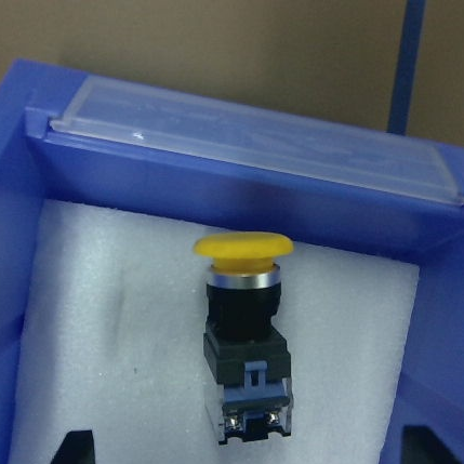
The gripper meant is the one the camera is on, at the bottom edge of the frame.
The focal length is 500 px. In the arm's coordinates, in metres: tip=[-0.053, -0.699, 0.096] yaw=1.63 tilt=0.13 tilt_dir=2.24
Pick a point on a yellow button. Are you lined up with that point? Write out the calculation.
Yellow button: pixel (239, 253)
Where the gripper would land: (230, 410)
Error right in the picture ≈ 0.004 m
Error up in the picture ≈ 0.059 m
Picture right, in the arm's axes = (cos(yaw), sin(yaw)) = (cos(1.63), sin(1.63)) = (-0.059, 0.998)
Picture up, in the arm's axes = (-sin(yaw), cos(yaw)) = (-0.998, -0.059)
Move = error right · picture right + error up · picture up = 0.004 · (-0.059, 0.998) + 0.059 · (-0.998, -0.059) = (-0.059, 0.001) m
Target = tip + move = (-0.053, -0.699) + (-0.059, 0.001) = (-0.112, -0.698) m
Length of the move = √((-0.059)² + 0.001²) = 0.059 m
Lined up (within 0.02 m)? 0.059 ≥ 0.02, so no
